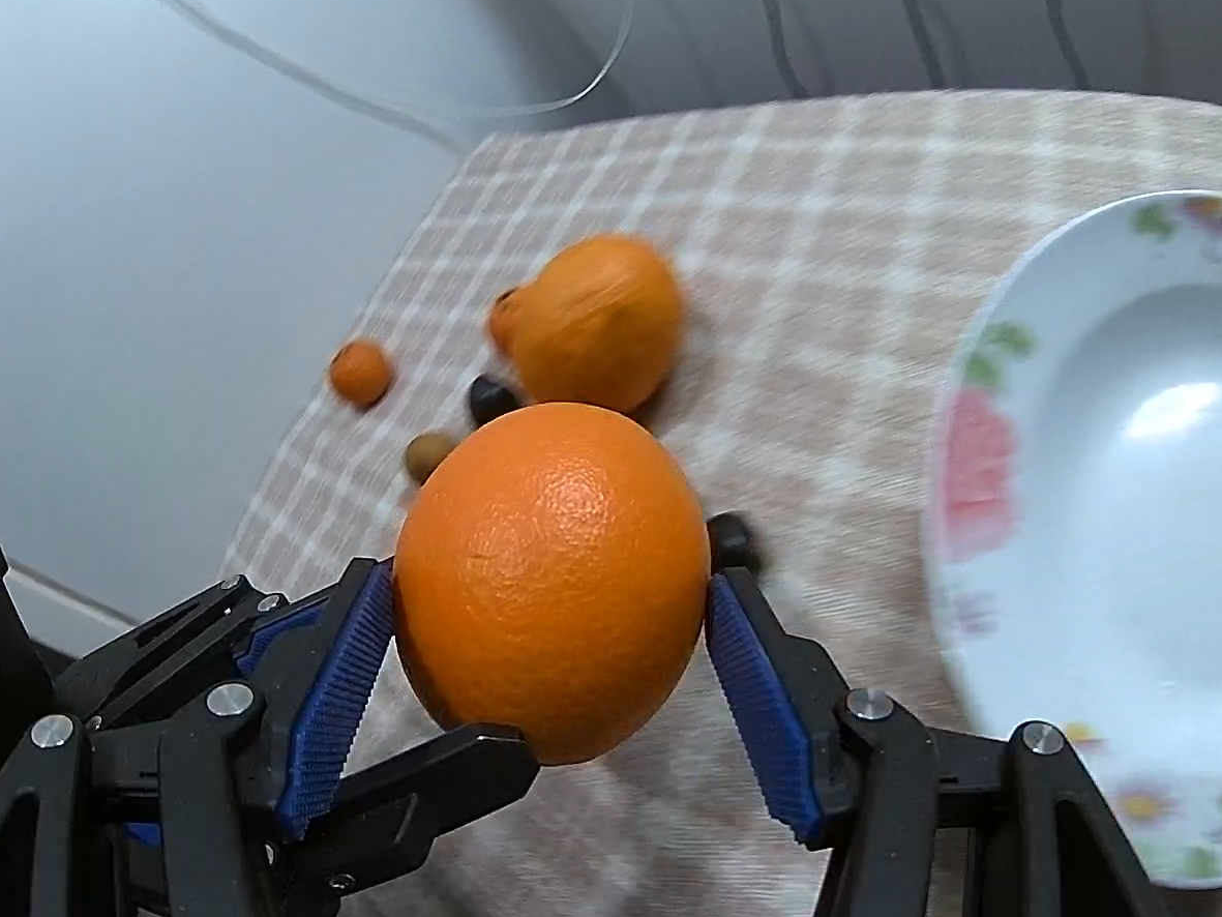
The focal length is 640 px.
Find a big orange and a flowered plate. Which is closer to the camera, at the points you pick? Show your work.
Big orange: pixel (547, 578), depth ≈ 10.1 cm
Flowered plate: pixel (982, 404), depth ≈ 13.4 cm
Comparison: 10.1 < 13.4
Closer: big orange
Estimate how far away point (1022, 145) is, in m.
0.185
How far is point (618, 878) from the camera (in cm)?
15.0
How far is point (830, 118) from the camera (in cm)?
25.9
